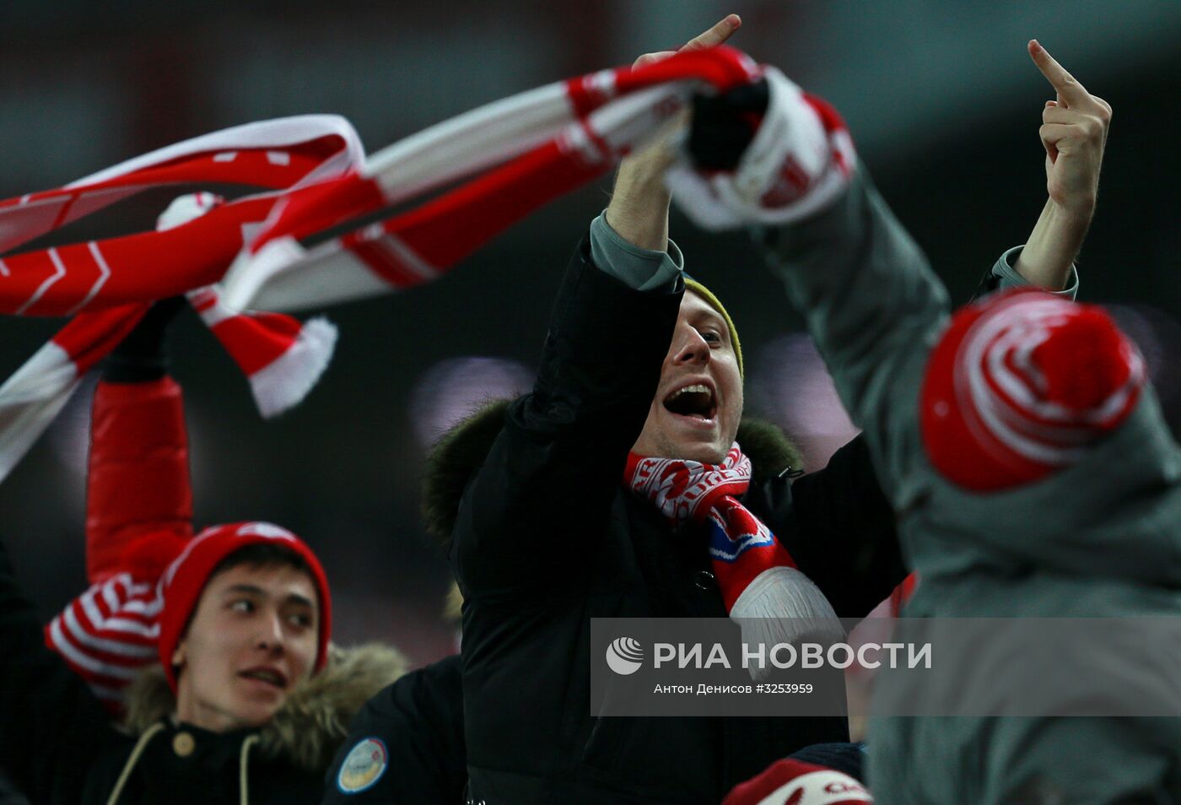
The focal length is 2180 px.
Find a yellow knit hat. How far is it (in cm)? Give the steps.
Location: (724, 316)
Edges: (687, 277), (746, 378)
Size in the image = √((746 − 687)² + (378 − 277)²) = 117 px
Real size ≈ 18.6 cm
Depth = focal length × real size / size in the image = 2180 × 18.6 / 117 = 346.6 cm
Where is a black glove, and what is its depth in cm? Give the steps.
Location: (725, 126)
Edges: (694, 164), (762, 79)
Size in the image = √((762 − 694)² + (164 − 79)²) = 109 px
Real size ≈ 11.6 cm
Depth = focal length × real size / size in the image = 2180 × 11.6 / 109 = 232.0 cm
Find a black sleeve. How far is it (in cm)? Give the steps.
Location: (566, 436)
Edges: (495, 592), (629, 288)
Size in the image = √((629 − 495)² + (592 − 288)²) = 332 px
Real size ≈ 43.8 cm
Depth = focal length × real size / size in the image = 2180 × 43.8 / 332 = 287.6 cm
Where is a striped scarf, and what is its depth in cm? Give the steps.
Location: (737, 546)
Edges: (633, 454), (827, 636)
Size in the image = √((827 − 633)² + (636 − 454)²) = 266 px
Real size ≈ 37.3 cm
Depth = focal length × real size / size in the image = 2180 × 37.3 / 266 = 305.7 cm
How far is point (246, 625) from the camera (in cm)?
447.1
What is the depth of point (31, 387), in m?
3.942
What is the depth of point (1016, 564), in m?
2.277
